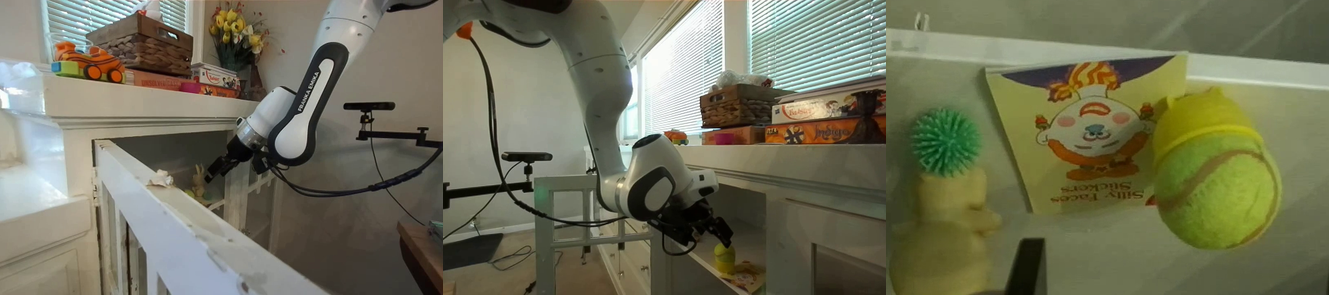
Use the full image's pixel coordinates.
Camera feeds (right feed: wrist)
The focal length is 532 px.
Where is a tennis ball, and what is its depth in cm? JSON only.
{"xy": [1220, 199], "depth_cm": 24.9}
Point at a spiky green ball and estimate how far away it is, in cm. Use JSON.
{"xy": [946, 141], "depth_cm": 27.8}
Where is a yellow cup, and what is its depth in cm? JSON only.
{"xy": [1204, 119], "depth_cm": 26.6}
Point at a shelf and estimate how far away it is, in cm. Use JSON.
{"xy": [1320, 152], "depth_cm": 34.2}
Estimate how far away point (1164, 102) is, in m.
0.293
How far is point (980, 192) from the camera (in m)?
0.327
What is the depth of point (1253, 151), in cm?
25.5
